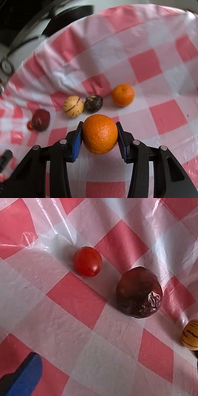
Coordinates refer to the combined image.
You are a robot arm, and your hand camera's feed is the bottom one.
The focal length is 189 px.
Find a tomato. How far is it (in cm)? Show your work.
Position in the image: (87, 261)
Opposite edges: (85, 277), (89, 246)
Span in pixels = √((89 - 85)² + (277 - 246)²) = 31 px
Physical span ≈ 3.6 cm
Depth = focal length · physical span / span in pixels = 189 · 3.6 / 31 = 21.9 cm
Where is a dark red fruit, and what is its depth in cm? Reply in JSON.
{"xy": [138, 292], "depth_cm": 20.0}
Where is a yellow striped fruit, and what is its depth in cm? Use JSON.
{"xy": [196, 335], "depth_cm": 24.6}
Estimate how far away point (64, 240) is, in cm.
22.2
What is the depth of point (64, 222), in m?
0.22
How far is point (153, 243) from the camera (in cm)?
24.5
